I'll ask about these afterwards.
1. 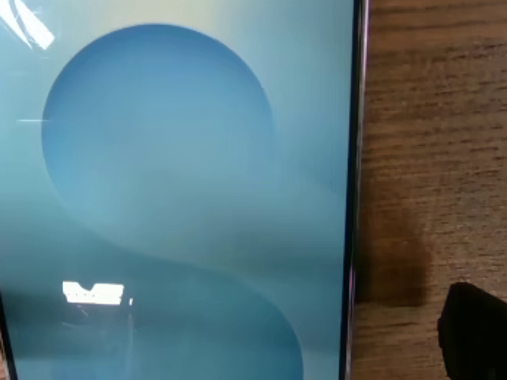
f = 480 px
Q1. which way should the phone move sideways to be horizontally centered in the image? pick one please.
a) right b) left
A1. a) right

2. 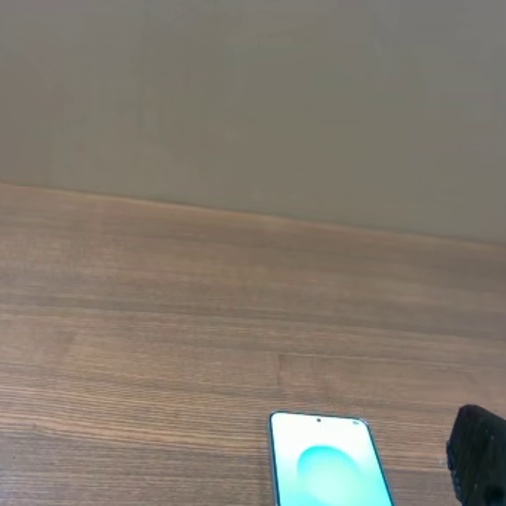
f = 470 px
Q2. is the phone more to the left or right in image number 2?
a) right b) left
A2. a) right

